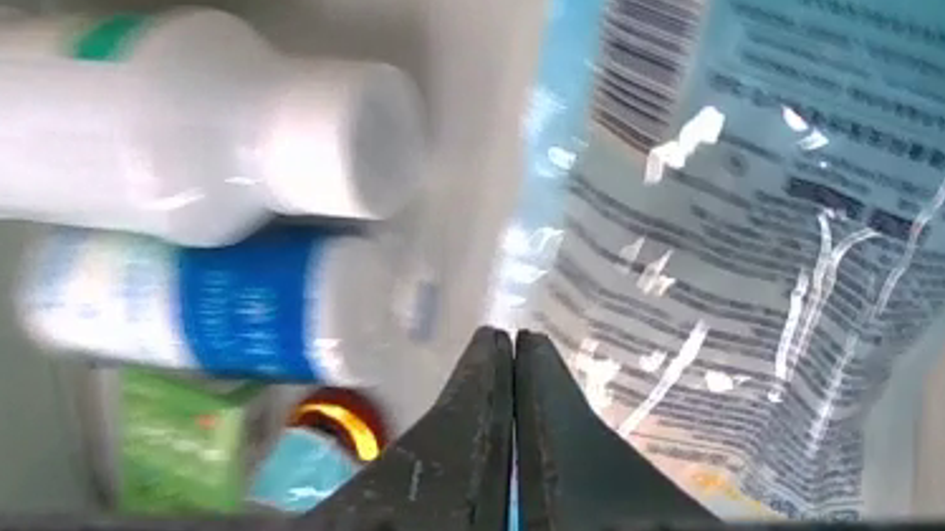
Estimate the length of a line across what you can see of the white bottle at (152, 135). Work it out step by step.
Actual size ≈ 4.1 cm
Edges: (152, 16), (152, 233)
Apparent size = 233 - 16 = 217 px
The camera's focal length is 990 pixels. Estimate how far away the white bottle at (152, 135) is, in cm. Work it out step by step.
Depth = focal length · actual size / apparent size = 990 · 4.1 / 217 = 18.7 cm
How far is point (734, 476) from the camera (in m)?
0.179
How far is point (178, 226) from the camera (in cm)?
18.7
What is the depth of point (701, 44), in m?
0.153
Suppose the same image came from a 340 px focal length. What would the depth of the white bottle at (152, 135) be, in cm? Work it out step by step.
Depth = focal length · actual size / apparent size = 340 · 4.1 / 217 = 6.4 cm
